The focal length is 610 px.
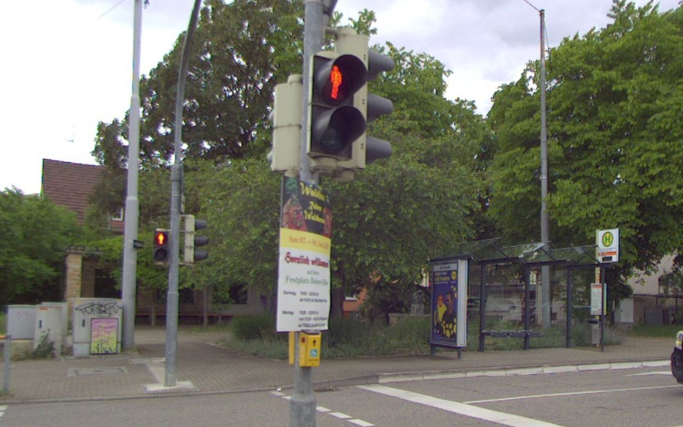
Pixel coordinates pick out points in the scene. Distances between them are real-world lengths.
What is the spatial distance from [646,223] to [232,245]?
16.6 m

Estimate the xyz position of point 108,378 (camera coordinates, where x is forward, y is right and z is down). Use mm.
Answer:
(11550, -4320, 2967)

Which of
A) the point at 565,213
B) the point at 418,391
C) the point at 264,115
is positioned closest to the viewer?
the point at 264,115

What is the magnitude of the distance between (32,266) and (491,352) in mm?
18451

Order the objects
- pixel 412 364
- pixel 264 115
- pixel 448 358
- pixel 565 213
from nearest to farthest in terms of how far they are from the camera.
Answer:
pixel 264 115
pixel 412 364
pixel 448 358
pixel 565 213

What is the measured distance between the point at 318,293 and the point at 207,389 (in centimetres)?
748

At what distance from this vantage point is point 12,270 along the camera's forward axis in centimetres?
2462

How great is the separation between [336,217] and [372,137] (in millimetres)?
10019

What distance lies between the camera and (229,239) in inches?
642

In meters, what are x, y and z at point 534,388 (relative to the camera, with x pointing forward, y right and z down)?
(9.43, 3.10, 2.69)

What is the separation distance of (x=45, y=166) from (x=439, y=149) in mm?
37442

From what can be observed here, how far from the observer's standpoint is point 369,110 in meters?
3.93

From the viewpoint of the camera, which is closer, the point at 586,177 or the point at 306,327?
the point at 306,327

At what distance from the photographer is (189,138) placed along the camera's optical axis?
32798 millimetres

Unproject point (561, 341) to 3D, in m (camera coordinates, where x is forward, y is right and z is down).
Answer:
(17.45, 6.50, 3.62)

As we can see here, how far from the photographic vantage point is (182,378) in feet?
37.5

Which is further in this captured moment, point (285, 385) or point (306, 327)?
point (285, 385)

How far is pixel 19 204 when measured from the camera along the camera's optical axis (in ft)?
85.2

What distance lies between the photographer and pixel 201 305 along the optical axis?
97.3ft

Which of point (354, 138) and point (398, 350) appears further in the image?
point (398, 350)

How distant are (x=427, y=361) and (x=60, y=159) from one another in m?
41.1

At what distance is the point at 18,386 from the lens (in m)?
10.8

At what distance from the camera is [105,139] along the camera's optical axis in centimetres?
2944
